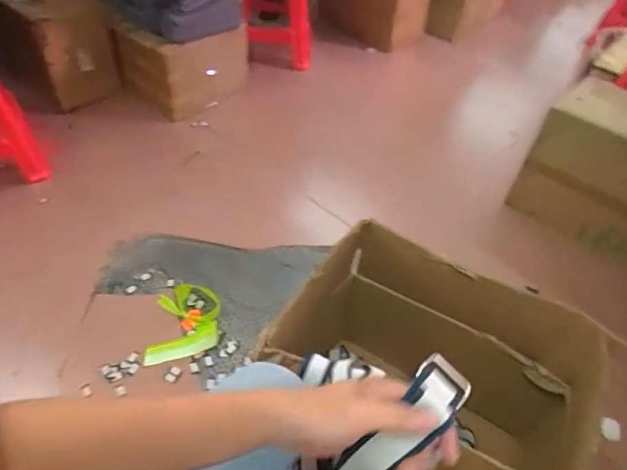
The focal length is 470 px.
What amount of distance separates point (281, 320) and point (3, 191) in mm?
1384

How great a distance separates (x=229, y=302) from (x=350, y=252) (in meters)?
0.563

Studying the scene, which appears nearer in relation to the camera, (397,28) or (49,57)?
(49,57)

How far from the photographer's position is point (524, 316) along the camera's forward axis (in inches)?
36.02

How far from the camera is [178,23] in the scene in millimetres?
1829

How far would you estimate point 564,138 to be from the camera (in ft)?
5.097

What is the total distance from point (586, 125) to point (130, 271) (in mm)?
1489

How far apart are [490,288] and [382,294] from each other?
302mm

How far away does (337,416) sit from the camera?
379mm

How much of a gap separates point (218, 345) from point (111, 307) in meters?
0.370

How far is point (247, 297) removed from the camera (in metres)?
1.449

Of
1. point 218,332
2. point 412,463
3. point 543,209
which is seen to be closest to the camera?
point 412,463

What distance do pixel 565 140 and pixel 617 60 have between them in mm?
925

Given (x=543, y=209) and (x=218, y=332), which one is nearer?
(x=218, y=332)

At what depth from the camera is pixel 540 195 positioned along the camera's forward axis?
1704 millimetres

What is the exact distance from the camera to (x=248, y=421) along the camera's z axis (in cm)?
39.0

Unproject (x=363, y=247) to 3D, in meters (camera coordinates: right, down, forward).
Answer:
(0.107, 0.026, 1.021)

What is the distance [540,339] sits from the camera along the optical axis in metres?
0.918

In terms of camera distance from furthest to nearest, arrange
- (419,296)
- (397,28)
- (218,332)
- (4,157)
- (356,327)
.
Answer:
(397,28) > (4,157) > (218,332) > (356,327) > (419,296)

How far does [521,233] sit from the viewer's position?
171.5cm

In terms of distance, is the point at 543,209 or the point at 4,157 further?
the point at 543,209

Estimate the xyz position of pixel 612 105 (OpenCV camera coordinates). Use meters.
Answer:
(0.907, -0.393, 1.440)

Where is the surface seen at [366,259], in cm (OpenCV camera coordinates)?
(11.8, 5.5, 105.8)
